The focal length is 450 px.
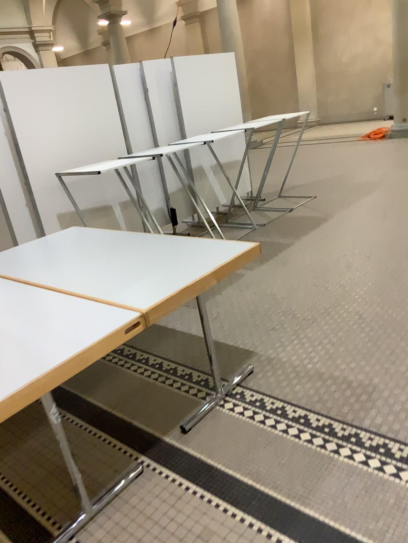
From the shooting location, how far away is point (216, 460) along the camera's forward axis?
1.99 meters

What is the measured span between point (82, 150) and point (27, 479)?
10.1ft

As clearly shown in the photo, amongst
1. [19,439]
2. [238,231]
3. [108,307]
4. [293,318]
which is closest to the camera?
[108,307]

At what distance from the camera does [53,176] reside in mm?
4023

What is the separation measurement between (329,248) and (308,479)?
2.66 m

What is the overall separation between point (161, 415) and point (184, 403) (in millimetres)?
144

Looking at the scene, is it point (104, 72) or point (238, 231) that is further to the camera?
point (238, 231)

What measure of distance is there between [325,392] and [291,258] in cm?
190

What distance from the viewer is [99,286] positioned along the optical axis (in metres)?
2.12

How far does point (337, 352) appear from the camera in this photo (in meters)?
2.60

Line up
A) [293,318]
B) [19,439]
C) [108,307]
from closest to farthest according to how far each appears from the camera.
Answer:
[108,307], [19,439], [293,318]

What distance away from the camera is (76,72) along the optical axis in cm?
414

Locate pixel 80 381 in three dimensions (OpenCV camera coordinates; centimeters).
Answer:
(-74, 70, 273)

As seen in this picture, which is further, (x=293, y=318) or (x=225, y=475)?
(x=293, y=318)

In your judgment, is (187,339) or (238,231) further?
(238,231)

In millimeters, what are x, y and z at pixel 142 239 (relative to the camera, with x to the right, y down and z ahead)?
(-364, -155, 2713)

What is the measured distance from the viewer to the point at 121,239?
2797 millimetres

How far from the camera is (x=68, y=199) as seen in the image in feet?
13.5

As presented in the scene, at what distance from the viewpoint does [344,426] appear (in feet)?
6.70

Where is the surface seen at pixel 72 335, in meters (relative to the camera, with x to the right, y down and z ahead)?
(-0.50, 0.27, 1.72)

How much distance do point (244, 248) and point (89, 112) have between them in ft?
9.02

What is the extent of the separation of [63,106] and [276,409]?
10.7ft

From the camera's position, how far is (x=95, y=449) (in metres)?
2.16
